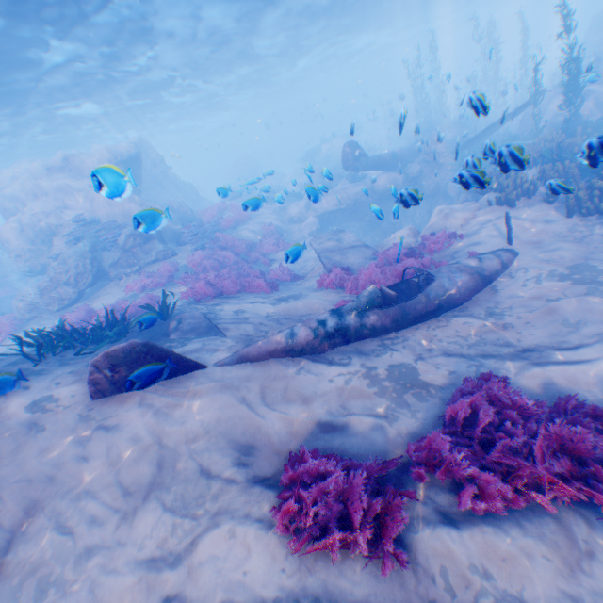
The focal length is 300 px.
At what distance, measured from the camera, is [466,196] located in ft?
44.2

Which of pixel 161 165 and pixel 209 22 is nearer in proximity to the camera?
pixel 209 22

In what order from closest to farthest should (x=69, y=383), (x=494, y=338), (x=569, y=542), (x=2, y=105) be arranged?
(x=569, y=542) → (x=69, y=383) → (x=494, y=338) → (x=2, y=105)

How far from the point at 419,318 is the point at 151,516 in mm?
6230

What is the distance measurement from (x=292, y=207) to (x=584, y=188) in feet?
54.9

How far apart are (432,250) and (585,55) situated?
125ft

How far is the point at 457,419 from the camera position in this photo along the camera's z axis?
13.8 feet

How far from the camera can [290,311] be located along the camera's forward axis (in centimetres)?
858

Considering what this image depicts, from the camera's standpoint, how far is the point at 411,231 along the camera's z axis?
12312 millimetres

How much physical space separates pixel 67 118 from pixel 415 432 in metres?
34.0

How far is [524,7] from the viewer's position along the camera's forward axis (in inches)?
2707

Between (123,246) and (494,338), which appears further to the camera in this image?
(123,246)

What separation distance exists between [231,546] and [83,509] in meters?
2.13

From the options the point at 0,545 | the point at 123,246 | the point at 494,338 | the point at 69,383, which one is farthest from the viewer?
the point at 123,246

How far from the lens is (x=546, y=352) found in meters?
5.51

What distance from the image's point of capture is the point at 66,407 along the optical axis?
5.10 metres

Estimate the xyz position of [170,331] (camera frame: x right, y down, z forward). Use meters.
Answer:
(-3.29, 0.74, 7.54)

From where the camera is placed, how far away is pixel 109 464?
4340 millimetres

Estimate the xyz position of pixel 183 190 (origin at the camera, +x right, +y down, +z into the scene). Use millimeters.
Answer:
(-12225, -11446, 31172)

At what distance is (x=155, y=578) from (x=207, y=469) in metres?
1.15

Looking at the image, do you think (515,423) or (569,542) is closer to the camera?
(569,542)

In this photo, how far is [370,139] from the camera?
4191 cm

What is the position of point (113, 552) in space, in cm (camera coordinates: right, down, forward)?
(-222, 296, 356)
